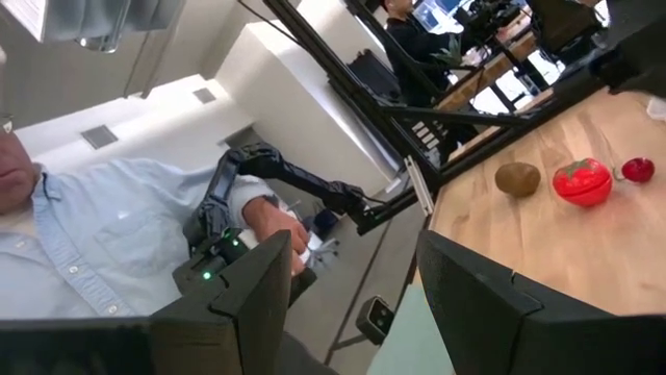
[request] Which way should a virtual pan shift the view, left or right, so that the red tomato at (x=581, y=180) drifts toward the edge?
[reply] left
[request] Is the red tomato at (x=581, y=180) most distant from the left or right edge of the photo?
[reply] left
